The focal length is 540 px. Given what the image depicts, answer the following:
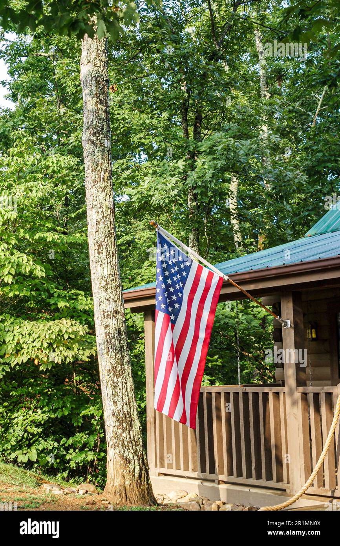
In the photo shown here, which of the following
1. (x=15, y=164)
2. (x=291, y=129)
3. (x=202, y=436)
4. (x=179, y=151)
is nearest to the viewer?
(x=202, y=436)

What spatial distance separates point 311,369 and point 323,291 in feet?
3.98

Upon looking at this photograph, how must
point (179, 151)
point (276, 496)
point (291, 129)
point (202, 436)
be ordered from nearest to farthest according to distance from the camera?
1. point (276, 496)
2. point (202, 436)
3. point (179, 151)
4. point (291, 129)

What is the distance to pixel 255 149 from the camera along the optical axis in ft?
39.8

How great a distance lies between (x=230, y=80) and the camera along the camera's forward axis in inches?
523

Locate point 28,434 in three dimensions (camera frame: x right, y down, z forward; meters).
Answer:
(-3.09, 3.52, 11.72)

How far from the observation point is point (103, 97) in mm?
7008

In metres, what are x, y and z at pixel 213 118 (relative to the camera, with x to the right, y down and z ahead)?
(1.19, -4.24, 14.77)

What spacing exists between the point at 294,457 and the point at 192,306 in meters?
2.10

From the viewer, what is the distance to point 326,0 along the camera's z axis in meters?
7.92

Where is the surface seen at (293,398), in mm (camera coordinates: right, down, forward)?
(1440, 1463, 6238)

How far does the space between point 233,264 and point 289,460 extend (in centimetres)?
303

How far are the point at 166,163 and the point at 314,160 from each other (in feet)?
17.6

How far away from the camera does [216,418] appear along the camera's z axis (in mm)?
7293

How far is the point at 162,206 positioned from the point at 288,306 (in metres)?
6.44

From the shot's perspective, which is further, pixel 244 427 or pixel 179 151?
pixel 179 151

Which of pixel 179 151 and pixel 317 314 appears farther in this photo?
pixel 179 151

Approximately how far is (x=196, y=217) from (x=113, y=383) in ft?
25.7

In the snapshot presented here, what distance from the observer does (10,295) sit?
10562 millimetres

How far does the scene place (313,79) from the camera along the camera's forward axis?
14.8 m

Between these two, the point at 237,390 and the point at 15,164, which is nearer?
the point at 237,390

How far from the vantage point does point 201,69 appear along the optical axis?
1273 cm

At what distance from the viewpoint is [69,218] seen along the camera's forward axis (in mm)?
16484
